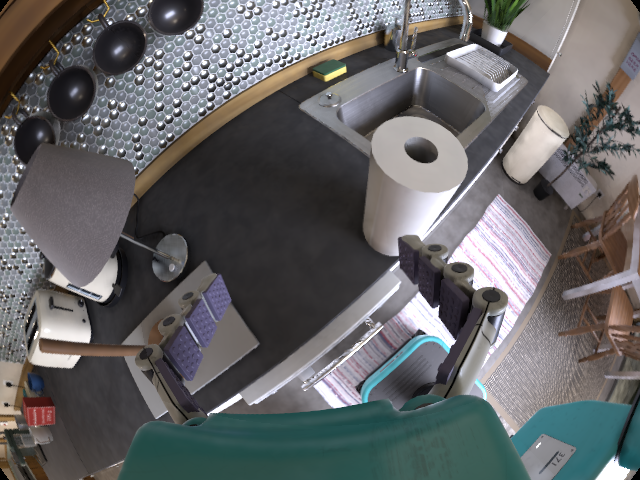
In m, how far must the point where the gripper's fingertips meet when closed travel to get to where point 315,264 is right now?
0.289

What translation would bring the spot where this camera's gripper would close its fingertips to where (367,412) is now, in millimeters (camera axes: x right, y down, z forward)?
(16, 15, -109)

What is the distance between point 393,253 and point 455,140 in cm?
22.9

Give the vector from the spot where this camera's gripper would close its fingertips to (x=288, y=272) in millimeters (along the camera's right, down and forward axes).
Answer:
(-52, 41, 289)

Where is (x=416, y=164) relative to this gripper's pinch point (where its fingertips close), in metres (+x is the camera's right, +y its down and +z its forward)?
(0.108, -0.099, 0.078)

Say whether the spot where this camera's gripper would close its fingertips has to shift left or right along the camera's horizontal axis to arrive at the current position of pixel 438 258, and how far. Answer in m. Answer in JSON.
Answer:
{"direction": "right", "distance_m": 0.067}

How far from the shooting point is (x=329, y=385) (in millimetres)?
1104

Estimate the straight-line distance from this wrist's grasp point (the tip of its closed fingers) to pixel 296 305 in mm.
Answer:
286

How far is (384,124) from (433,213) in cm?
12.1

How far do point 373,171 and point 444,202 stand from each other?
9.0cm

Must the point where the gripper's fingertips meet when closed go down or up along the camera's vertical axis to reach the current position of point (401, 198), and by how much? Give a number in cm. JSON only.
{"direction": "up", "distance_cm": 6.4}

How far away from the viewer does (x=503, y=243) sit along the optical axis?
4.036 ft

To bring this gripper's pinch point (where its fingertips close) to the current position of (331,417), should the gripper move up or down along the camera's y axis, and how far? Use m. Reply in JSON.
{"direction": "down", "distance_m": 0.017}

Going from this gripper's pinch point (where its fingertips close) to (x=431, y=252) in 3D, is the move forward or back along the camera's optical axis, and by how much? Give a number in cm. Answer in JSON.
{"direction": "back", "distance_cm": 3.5}

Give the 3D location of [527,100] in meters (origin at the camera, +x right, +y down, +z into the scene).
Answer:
(0.798, -0.536, 0.544)

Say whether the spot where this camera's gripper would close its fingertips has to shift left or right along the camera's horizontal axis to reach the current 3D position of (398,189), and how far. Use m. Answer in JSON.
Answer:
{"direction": "right", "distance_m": 0.087}

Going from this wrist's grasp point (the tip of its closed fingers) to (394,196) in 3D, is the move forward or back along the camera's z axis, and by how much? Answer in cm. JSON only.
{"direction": "forward", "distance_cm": 9.7}

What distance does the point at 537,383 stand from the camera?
87.2cm

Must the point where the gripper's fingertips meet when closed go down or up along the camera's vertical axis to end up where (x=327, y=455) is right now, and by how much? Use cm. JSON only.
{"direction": "down", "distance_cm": 1.6}

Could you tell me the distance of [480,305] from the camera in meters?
0.069
